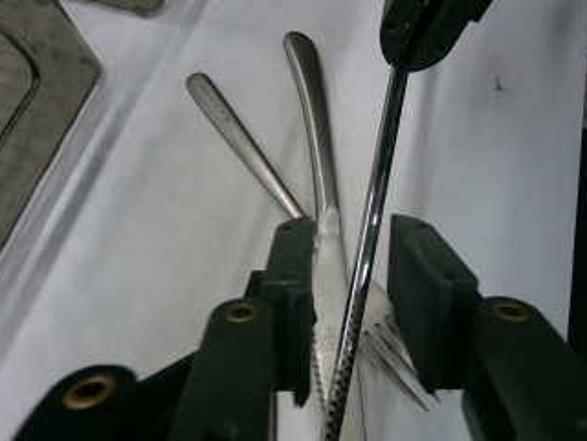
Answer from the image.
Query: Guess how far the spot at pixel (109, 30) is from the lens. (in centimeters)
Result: ~23.1 centimeters
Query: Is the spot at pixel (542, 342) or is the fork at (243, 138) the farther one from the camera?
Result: the fork at (243, 138)
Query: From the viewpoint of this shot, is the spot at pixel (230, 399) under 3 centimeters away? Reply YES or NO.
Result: NO
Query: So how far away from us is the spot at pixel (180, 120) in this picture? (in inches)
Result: ~8.2 inches
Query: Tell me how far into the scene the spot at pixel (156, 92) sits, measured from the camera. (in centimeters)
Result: ~21.5 centimeters
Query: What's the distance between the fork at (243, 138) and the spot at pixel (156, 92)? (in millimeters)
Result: ~56 millimeters
